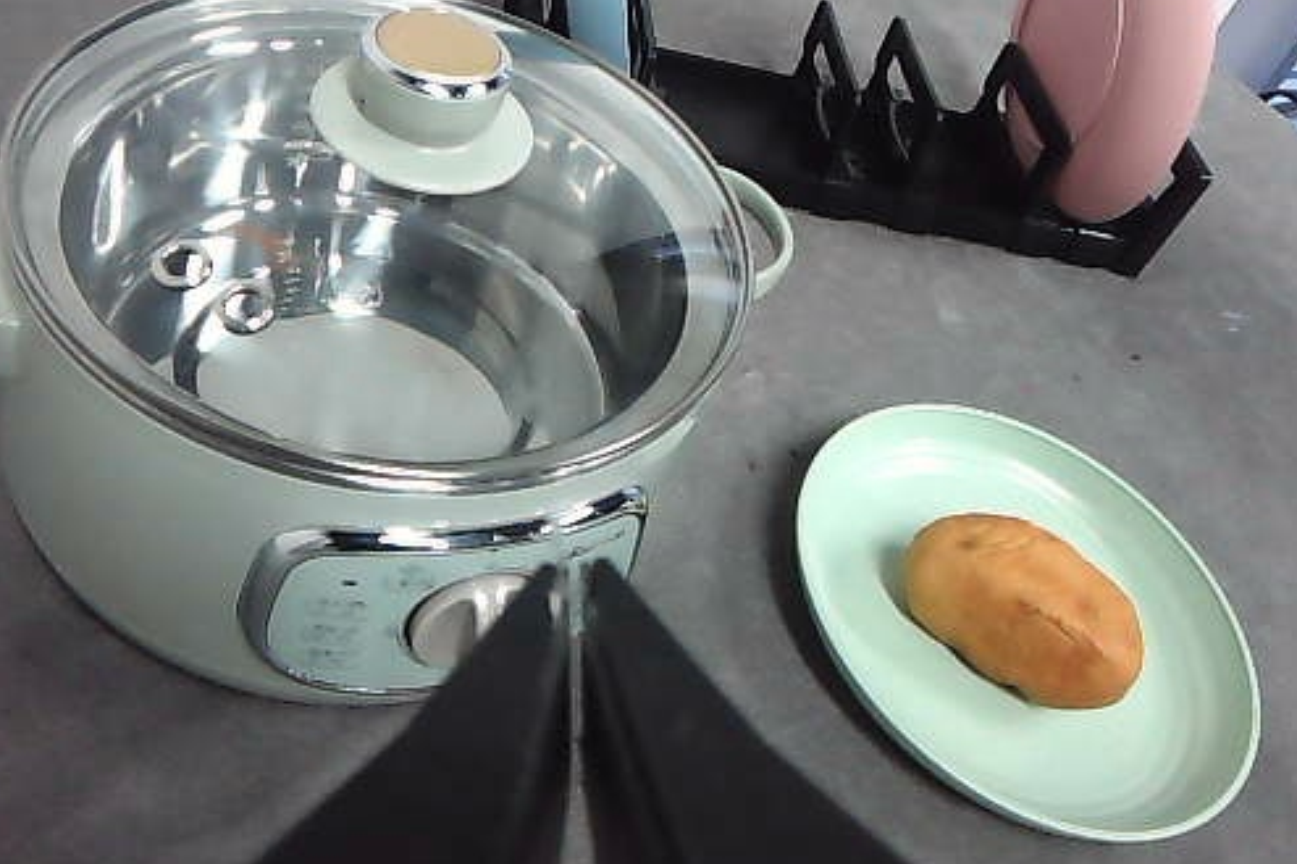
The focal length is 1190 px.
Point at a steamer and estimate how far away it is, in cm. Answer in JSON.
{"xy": [350, 363], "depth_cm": 49.8}
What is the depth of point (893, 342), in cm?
63.6
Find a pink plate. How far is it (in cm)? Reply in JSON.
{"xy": [1109, 35], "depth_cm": 63.6}
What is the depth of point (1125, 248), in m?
0.73
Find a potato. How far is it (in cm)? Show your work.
Position in the image: (1022, 605)
Edge pixels: (975, 671), (1072, 550)
Size in the image = √((1072 - 975)² + (671 - 550)²) = 155 px
Real size ≈ 6.2 cm
Depth = focal length × real size / size in the image = 1190 × 6.2 / 155 = 47.6 cm
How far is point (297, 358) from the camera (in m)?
0.49
